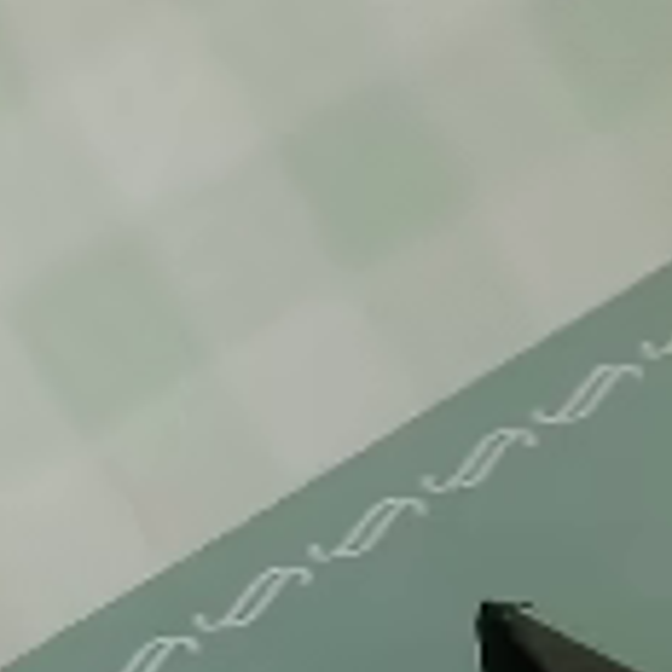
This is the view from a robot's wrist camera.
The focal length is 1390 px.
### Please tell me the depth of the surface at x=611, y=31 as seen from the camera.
373 mm.

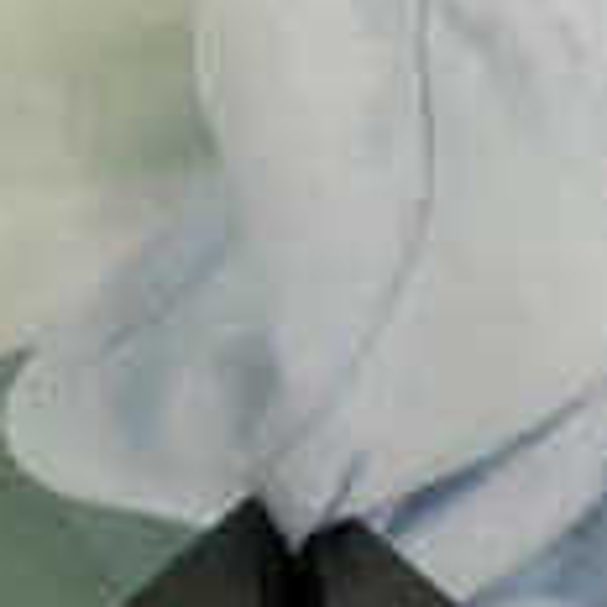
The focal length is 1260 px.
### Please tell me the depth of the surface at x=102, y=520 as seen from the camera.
332 mm.

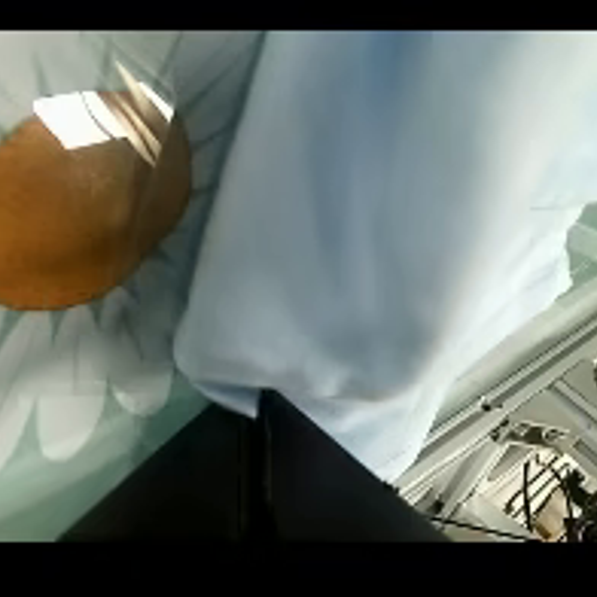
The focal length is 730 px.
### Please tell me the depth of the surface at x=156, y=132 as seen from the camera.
112 mm.

